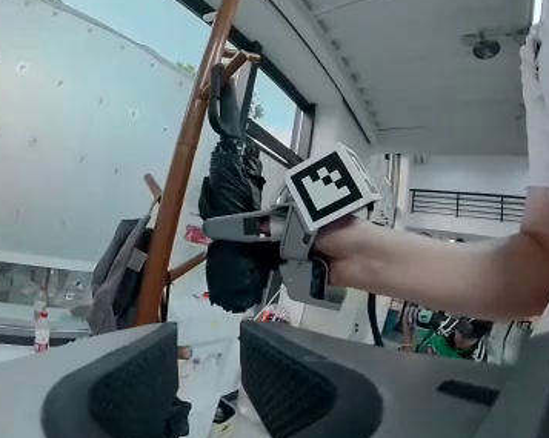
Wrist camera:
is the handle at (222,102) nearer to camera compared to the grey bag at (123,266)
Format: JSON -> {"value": false}
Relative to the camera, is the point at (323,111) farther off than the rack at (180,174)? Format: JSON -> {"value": true}
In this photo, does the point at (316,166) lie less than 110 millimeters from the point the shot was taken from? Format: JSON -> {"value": false}
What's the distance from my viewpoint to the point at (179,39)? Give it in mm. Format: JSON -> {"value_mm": 1113}
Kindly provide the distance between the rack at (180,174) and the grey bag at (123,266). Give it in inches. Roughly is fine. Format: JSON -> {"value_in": 6}
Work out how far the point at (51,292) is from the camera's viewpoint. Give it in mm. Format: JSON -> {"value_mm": 756}
